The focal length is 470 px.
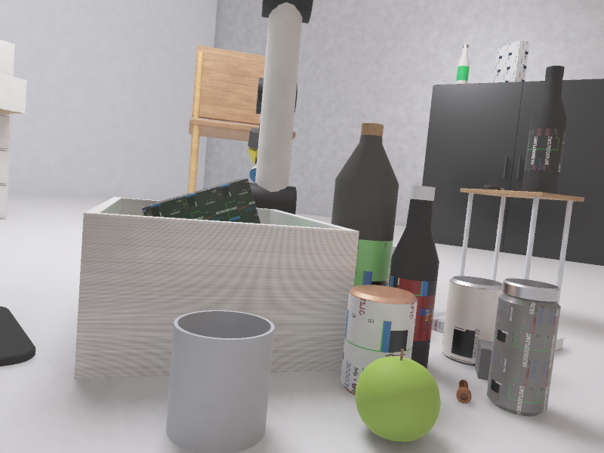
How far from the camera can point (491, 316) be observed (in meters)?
0.62

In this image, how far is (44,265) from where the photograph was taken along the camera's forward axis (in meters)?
1.03

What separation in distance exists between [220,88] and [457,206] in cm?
133.2

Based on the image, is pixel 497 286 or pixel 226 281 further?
pixel 497 286

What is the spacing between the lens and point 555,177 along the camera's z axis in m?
0.86

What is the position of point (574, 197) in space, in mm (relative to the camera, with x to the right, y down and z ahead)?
(516, -55, 891)

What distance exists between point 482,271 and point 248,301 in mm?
1243

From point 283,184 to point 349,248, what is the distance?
0.50m

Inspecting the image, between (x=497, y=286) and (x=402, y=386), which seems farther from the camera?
(x=497, y=286)

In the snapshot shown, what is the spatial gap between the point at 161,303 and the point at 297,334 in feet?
0.52

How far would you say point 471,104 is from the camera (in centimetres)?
239.7

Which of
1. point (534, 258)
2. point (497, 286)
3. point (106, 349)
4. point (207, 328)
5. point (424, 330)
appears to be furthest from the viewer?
point (534, 258)

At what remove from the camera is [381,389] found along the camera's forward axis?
1.300 feet

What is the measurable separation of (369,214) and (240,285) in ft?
0.65

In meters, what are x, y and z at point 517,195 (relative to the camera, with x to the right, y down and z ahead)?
(0.406, -0.059, 0.888)

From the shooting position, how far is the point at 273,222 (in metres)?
0.89

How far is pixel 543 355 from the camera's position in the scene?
1.575 feet

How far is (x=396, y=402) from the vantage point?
38.9 centimetres

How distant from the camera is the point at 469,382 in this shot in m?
0.57

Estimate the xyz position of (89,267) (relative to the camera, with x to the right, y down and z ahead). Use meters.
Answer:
(-0.214, 0.041, 0.474)

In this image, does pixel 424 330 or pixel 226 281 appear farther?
pixel 424 330

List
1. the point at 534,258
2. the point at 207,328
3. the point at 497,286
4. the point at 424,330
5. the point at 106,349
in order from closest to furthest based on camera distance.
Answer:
1. the point at 207,328
2. the point at 106,349
3. the point at 424,330
4. the point at 497,286
5. the point at 534,258

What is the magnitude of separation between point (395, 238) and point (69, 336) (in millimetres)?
2118
